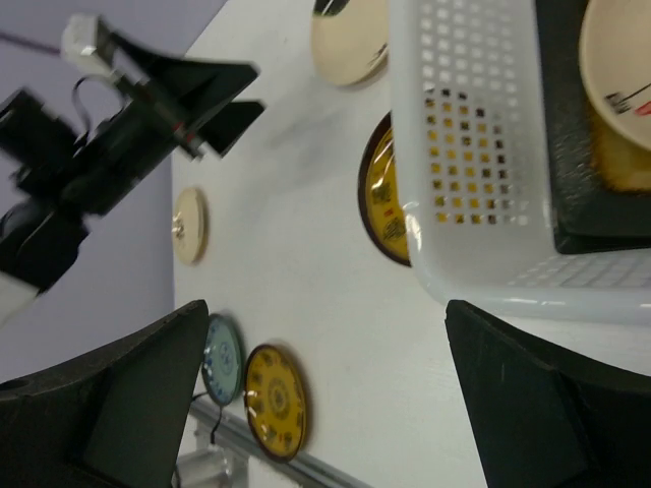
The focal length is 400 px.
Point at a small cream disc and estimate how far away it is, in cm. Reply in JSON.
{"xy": [189, 225], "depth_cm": 78.5}
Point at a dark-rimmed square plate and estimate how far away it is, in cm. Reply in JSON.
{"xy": [570, 132], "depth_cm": 22.9}
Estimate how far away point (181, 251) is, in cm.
80.6
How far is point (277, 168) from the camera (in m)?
0.550
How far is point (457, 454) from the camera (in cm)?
32.5
